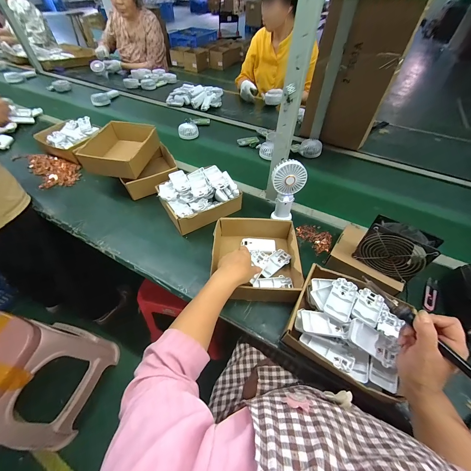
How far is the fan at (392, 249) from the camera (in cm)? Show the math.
Endpoints: (368, 228), (434, 260)
Real size ≈ 15.7 cm
Size in the image = √((434 − 368)² + (260 − 228)²) = 73 px
Focal length ≈ 220 px
Distance = focal length × real size / size in the image = 220 × 15.7 / 73 = 47.3 cm
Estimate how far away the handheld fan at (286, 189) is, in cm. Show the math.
Endpoints: (289, 159), (289, 220)
Real size ≈ 17.3 cm
Size in the image = 220 − 159 = 61 px
Distance = focal length × real size / size in the image = 220 × 17.3 / 61 = 62.4 cm
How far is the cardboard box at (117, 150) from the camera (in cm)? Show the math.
Endpoints: (76, 150), (157, 150)
Real size ≈ 27.6 cm
Size in the image = 157 − 76 = 81 px
Distance = focal length × real size / size in the image = 220 × 27.6 / 81 = 75.0 cm
